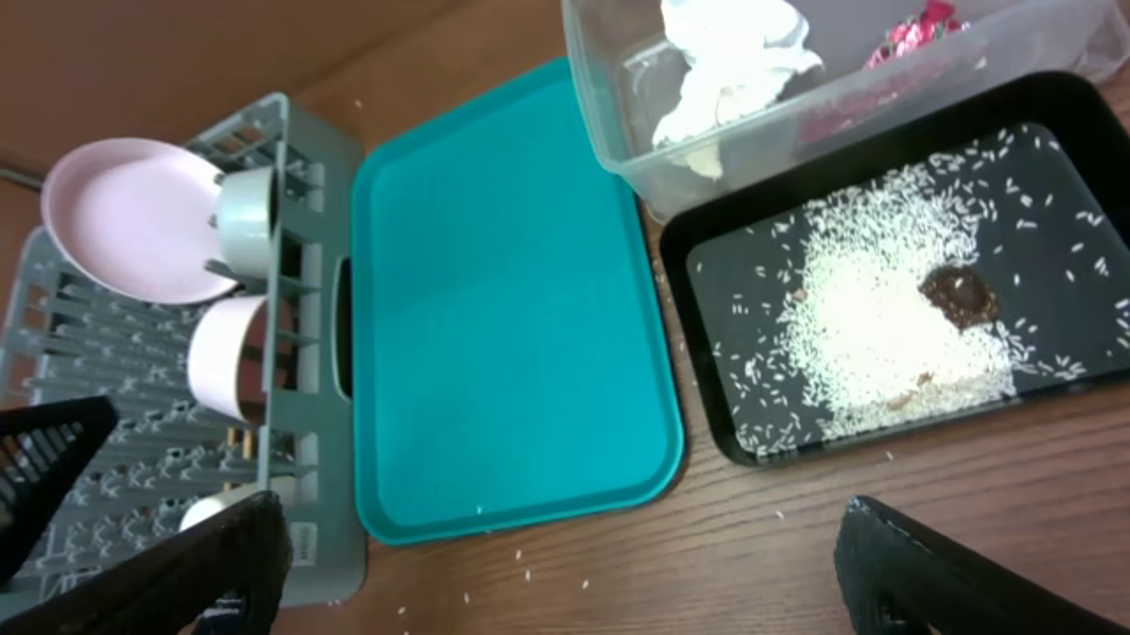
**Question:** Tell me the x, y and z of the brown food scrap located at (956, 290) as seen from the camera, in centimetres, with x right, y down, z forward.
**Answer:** (23.9, -1.5, 34.2)

